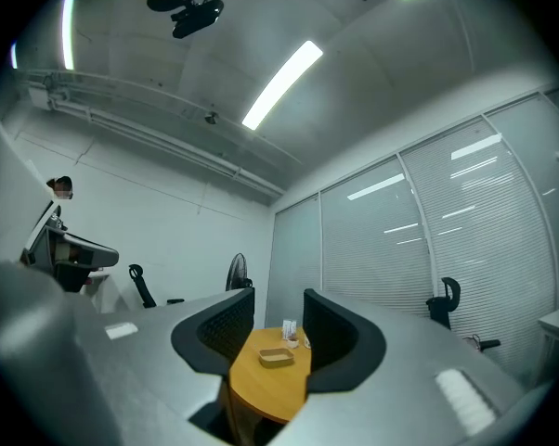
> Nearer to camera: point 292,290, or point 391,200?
It's point 391,200.
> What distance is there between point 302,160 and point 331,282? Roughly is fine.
The distance is about 198 cm.
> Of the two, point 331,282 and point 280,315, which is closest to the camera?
Point 331,282 is closest.
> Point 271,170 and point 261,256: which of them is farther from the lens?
I think point 271,170.
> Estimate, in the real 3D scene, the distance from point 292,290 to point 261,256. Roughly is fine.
Looks like 88 cm.
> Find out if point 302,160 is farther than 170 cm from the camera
Yes.
